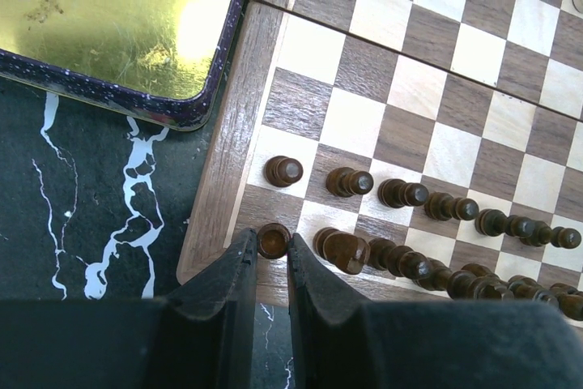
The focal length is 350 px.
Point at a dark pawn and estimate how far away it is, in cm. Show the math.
Location: (282, 168)
Opposite edges: (284, 156), (284, 186)
Span in the image = 186 - 156 = 30 px
Physical span ≈ 1.3 cm
Distance = focal length × physical span / span in the image = 350 × 1.3 / 30 = 15.2 cm
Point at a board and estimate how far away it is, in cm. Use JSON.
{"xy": [351, 104], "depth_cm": 18.0}
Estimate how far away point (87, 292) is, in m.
0.183
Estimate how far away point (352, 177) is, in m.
0.157
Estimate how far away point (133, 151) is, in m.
0.185
